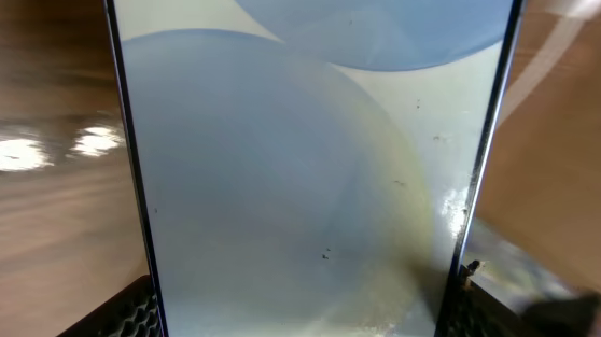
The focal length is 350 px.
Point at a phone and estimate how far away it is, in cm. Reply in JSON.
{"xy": [311, 84], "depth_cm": 6.8}
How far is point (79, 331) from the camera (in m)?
0.06
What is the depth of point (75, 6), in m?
0.10
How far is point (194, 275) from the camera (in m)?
0.08
